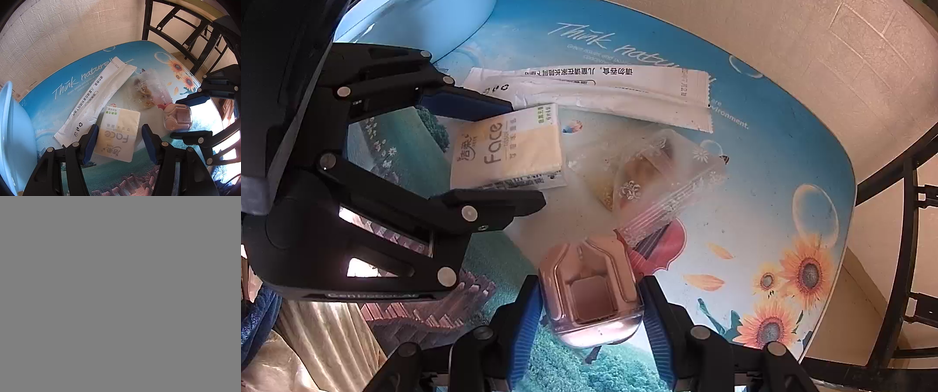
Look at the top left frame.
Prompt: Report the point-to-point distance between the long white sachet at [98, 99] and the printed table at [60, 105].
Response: 0.082 m

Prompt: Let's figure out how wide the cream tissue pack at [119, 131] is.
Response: 0.044 m

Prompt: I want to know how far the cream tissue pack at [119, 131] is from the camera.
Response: 0.103 m

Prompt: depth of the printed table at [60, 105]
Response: 0.147 m

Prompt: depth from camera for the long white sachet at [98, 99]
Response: 0.131 m

